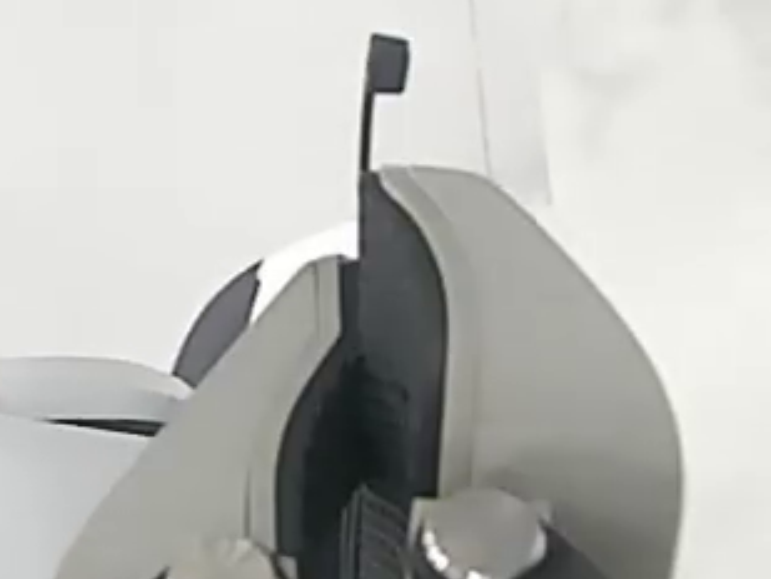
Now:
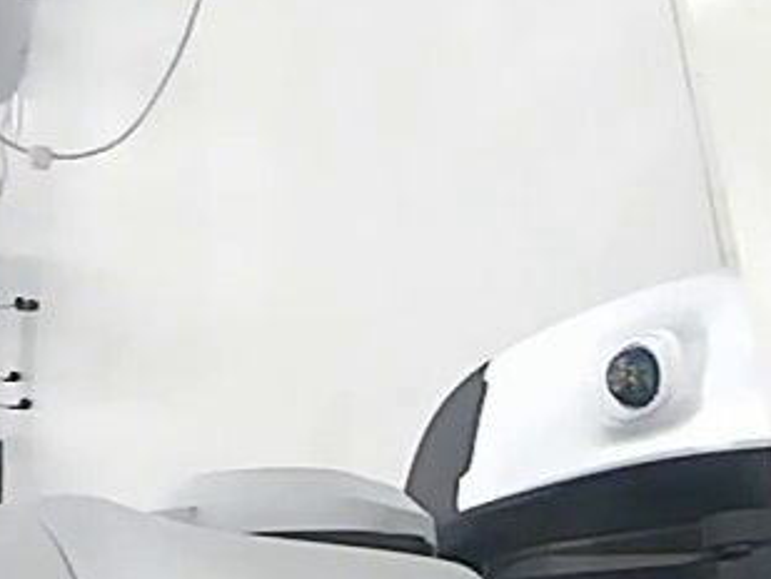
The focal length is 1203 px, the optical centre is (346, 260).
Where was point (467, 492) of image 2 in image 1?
[236, 384]
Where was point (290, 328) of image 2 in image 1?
[47, 217]
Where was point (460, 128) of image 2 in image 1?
[235, 30]
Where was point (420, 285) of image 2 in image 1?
[184, 183]
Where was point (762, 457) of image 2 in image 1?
hidden
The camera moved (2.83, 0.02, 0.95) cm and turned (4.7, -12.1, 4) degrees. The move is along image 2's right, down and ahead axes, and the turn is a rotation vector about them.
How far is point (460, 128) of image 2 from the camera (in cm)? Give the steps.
In image 1: (235, 30)
Lens distortion: small
Without the rotation = (235, 30) rotated by (-4.7, 12.1, -4) degrees = (478, 130)
Shift in x = 478 - 460 = 18 px
Pixels from centre = 478 - 346 = 132 px
Depth = (focal length * move right - pixels from centre * move ahead) / shift = (1203 * 2.83 - 132 * 0.95) / 18 = (3404.49 - 125.4) / 18 = 3279.09 / 18 = 182.2 cm
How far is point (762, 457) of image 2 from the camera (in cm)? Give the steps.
In image 1: hidden, so can't triangulate
Estimated depth ~ 76.2 cm
